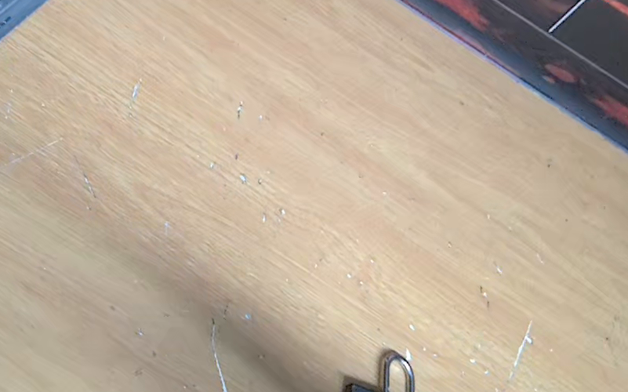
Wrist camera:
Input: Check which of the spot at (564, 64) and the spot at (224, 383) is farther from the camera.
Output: the spot at (564, 64)
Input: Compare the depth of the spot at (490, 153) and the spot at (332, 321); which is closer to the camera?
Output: the spot at (332, 321)
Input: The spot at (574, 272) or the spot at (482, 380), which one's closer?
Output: the spot at (482, 380)
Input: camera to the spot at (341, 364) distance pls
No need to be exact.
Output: 358 mm
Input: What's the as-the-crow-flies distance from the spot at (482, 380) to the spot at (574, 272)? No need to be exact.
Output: 158 mm
